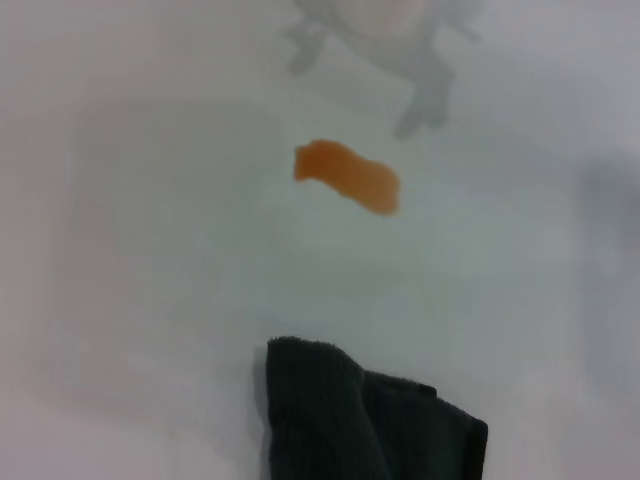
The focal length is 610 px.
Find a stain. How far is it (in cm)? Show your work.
Location: (363, 180)
Opposite edges: (296, 152), (397, 194)
Apparent span = sqrt((397 - 296)**2 + (194 - 152)**2) = 109 px
Actual span ~ 6.0 cm
Distance from the camera = focal length * actual span / apparent span = 610 * 6.0 / 109 = 33.6 cm
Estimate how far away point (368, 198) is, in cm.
32.5
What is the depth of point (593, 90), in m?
0.424
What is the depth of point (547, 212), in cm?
35.3
